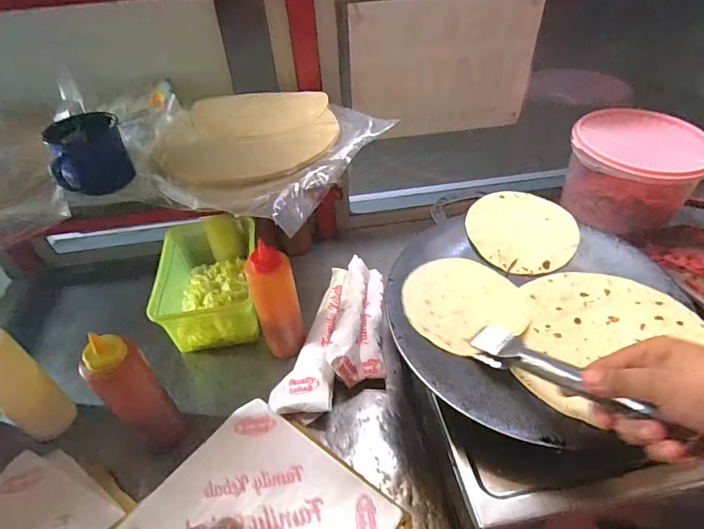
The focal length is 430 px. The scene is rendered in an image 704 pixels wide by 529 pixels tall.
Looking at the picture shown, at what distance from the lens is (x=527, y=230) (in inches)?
22.70

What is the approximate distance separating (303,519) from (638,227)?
683 mm

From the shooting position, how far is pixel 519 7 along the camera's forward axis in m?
0.623

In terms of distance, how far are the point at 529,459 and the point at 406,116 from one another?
532mm

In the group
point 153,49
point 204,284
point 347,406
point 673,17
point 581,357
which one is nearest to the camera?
point 581,357

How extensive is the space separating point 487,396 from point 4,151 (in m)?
0.659

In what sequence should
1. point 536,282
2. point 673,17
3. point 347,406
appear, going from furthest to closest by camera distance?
point 673,17
point 347,406
point 536,282

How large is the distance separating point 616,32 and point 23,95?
1.151 m

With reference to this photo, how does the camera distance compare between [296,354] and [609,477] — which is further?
[296,354]

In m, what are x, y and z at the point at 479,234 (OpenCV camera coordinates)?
(0.174, -0.041, 0.580)

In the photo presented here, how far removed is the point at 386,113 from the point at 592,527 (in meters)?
0.602

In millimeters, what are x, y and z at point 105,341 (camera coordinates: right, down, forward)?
(-259, 80, 447)

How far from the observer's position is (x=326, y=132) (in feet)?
1.654

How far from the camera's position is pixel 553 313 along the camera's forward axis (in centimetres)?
49.7

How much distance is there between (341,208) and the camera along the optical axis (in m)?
0.850

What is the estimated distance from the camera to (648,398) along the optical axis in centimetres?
30.8

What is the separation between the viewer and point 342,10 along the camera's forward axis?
595 mm

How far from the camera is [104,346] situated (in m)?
0.449

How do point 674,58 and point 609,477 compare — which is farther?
point 674,58

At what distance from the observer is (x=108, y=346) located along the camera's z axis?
1.477ft

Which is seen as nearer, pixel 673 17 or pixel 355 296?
pixel 355 296

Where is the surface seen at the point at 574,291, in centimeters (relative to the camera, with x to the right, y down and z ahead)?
(26.8, 3.2, 51.5)

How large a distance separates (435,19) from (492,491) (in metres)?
0.611
